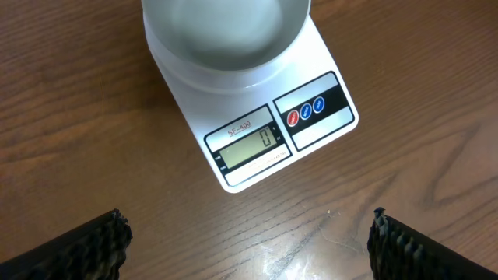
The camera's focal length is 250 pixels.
distance, fingertips to the bowl located at <226, 35>: 17.8cm.
forward distance from the jaw tips along the tool axis to the scale located at <257, 148>: 14.0cm.
